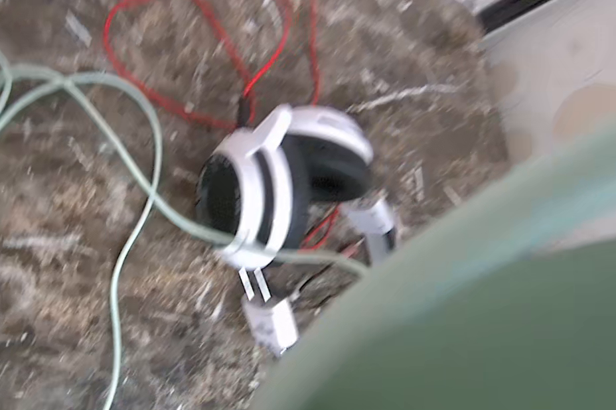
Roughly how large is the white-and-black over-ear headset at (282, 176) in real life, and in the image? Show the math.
True span ≈ 13.7 cm
Edge pixels: (216, 229), (352, 120)
Span in the image = √((352 − 216)² + (229 − 120)²) = 174 px
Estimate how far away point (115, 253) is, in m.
0.330
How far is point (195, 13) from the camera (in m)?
0.415
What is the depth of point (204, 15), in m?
0.420
